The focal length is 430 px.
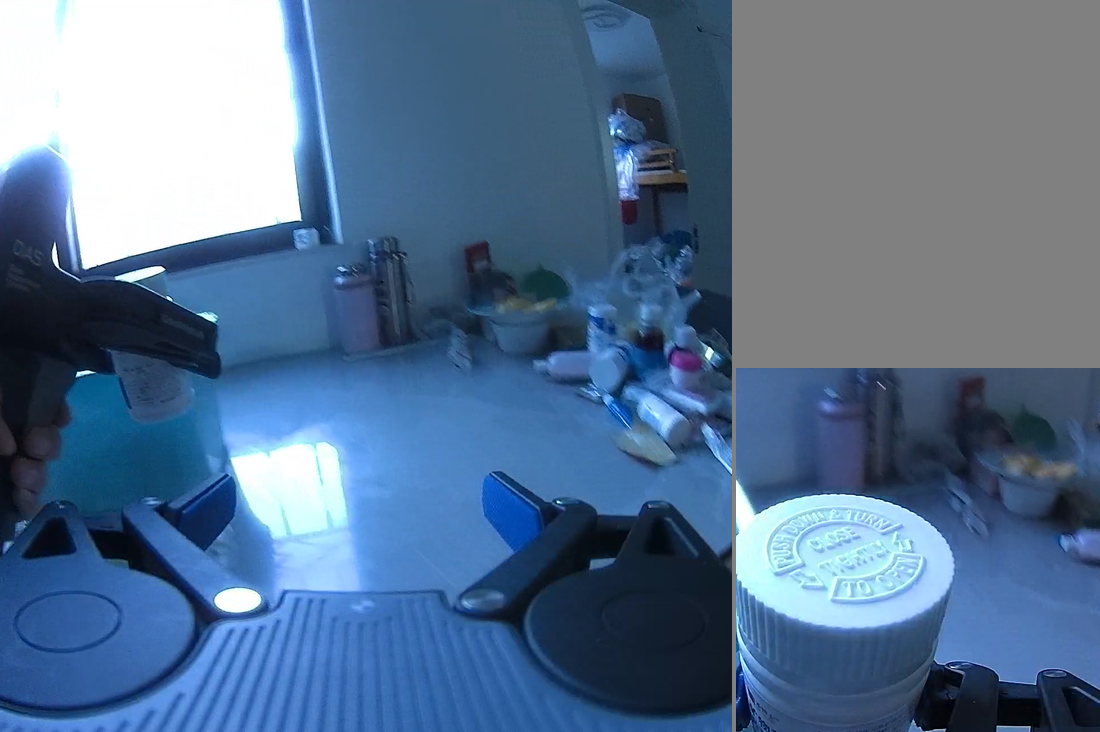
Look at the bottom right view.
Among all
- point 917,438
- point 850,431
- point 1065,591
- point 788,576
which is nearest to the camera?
point 788,576

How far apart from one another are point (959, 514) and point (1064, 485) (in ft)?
0.667

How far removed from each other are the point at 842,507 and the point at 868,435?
0.747m

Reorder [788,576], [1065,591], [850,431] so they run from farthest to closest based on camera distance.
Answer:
[850,431], [1065,591], [788,576]

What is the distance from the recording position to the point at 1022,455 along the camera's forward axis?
831mm

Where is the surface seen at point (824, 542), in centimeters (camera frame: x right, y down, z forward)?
(-1.9, -0.2, 8.7)

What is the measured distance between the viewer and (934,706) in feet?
0.337

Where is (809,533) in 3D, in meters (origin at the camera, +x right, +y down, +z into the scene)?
(-0.023, -0.003, 0.089)

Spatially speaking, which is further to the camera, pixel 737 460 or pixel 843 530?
pixel 737 460

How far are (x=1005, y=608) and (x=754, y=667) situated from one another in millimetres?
484

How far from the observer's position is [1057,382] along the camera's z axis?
1.062 metres

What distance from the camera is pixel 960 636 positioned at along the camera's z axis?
0.486 m

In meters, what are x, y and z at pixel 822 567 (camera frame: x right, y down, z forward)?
(-0.018, 0.003, 0.082)

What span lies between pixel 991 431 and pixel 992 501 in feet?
0.634

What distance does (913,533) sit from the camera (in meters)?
0.094

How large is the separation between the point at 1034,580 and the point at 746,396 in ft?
1.986

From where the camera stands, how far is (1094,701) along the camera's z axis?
0.087 meters

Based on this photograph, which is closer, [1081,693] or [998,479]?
[1081,693]

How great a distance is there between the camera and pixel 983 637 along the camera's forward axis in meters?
0.489

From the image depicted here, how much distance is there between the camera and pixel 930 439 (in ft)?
3.017

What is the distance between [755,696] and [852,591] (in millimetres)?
39

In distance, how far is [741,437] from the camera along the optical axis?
0.760 meters

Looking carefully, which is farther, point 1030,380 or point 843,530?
point 1030,380
